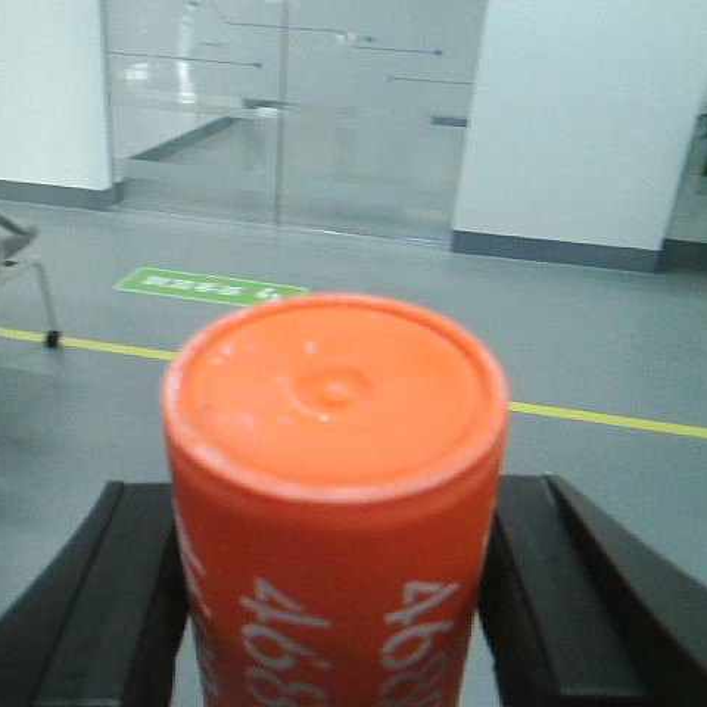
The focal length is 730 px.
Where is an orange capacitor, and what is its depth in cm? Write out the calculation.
Position in the image: (338, 444)
Endpoints: (173, 500), (495, 500)
Size in pixels = 495 - 173 = 322 px
True size ~ 3.8 cm
Depth = focal length * true size / size in pixels = 730 * 3.8 / 322 = 8.6 cm
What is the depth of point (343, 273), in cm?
319.3
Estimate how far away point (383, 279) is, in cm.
314.2
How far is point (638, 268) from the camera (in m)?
3.376
